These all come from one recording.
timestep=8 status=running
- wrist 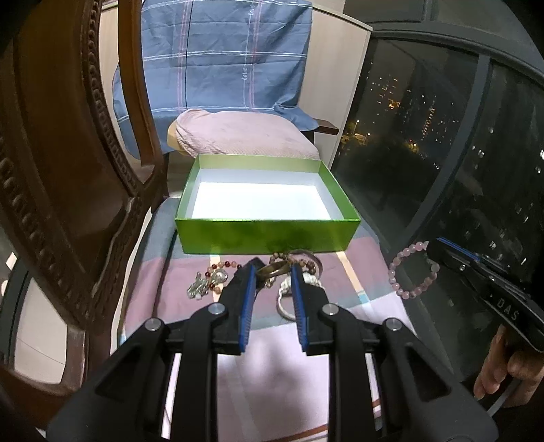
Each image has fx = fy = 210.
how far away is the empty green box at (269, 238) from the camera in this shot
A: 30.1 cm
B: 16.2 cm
A
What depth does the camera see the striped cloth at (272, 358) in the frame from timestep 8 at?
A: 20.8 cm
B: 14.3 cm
A
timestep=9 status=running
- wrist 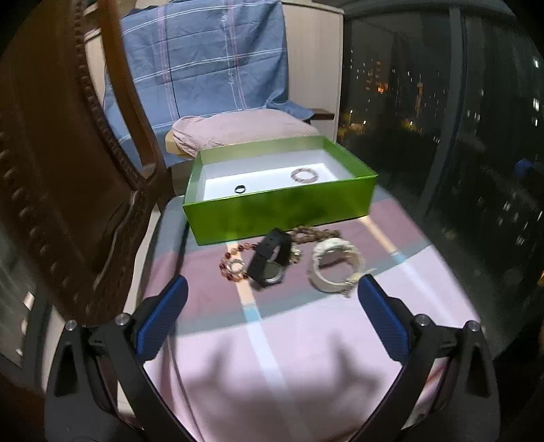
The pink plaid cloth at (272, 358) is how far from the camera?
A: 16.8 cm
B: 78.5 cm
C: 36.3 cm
A
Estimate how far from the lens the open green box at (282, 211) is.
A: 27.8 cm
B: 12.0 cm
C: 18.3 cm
A
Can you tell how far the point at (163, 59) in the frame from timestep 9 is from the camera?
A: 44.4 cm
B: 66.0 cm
B
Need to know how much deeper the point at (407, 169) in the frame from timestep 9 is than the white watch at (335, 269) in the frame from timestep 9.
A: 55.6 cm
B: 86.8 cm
A
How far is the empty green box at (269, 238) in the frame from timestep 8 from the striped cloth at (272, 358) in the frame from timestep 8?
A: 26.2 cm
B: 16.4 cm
B
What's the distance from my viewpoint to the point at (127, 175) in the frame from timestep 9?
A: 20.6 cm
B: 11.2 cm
A
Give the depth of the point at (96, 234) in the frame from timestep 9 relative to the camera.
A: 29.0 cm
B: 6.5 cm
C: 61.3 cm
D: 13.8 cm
D
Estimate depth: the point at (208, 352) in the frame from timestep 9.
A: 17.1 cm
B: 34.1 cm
A
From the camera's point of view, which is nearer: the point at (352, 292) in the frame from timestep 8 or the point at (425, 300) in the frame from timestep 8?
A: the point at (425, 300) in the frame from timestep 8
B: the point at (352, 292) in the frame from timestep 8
B
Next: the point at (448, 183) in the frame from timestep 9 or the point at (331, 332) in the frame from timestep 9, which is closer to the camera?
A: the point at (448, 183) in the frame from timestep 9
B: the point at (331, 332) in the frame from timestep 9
B
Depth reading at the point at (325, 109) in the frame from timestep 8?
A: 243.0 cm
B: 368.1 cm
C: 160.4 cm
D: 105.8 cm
D
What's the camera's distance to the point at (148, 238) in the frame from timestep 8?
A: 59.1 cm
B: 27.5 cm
B
